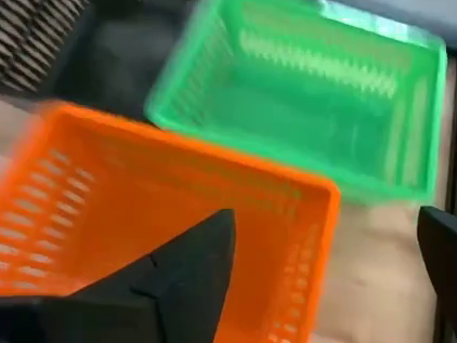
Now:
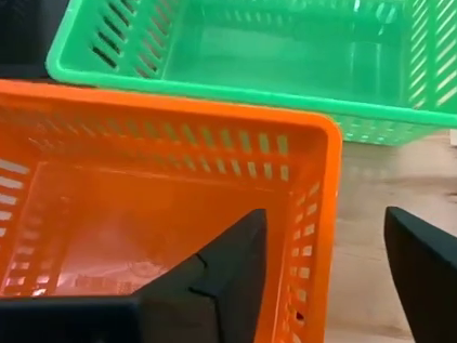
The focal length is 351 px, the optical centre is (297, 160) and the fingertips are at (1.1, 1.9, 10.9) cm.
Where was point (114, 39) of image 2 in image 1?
[188, 96]
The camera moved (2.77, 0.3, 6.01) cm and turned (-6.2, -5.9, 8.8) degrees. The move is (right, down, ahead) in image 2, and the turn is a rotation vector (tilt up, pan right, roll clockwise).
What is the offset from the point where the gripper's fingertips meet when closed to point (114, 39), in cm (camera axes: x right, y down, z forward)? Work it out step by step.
Same point in image 1: (188, 96)
Lens distortion: small
Without the rotation = (188, 96) rotated by (6.2, 5.9, -8.8) degrees = (213, 73)
Disparity in x = 213 − 114 = 99 px
Pixels from centre = 213 − 297 = -84 px
Depth = (focal length × move right − pixels from centre × move ahead) / disparity = (351 × 2.77 − (-84) × 6.01) / 99 = (972.27 − (-504.84)) / 99 = 1477.11 / 99 = 14.9 cm
Right of the camera = (x − centre x) × depth / focal length = (114 − 297) × 14.9 / 351 = -7.8 cm
Down from the camera = (y − centre y) × depth / focal length = (39 − 160) × 14.9 / 351 = -5.1 cm
From the fingertips = (right, down, depth) − fingertips = (-7.8, -5.1, 14.9) − (1.1, 1.9, 10.9) = (-8.9, -7.0, 4.0) cm
Between the fingers? no
